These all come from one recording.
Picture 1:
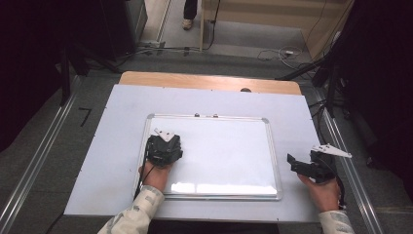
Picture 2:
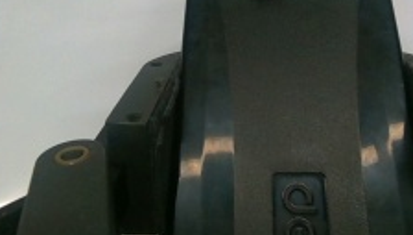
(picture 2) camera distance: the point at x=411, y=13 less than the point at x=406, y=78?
no

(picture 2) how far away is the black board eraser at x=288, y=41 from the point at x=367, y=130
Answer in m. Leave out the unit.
0.026

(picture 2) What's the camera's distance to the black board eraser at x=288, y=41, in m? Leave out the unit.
0.088

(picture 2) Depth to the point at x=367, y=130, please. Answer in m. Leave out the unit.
0.079

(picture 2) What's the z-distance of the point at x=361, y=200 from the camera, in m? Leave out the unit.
0.073

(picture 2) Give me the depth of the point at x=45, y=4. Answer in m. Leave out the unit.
0.138

